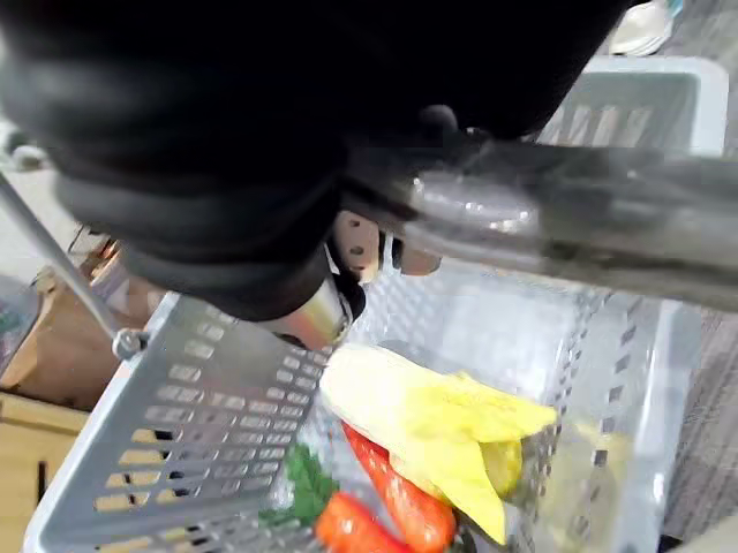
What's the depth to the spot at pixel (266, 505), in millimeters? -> 315 millimeters
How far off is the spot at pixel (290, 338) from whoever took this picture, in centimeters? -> 10.0 centimeters
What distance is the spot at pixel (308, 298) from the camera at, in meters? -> 0.083 meters
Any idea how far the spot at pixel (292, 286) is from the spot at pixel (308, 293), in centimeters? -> 0.9 centimeters
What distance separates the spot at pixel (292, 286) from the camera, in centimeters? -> 7.2 centimeters
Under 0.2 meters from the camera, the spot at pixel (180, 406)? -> no
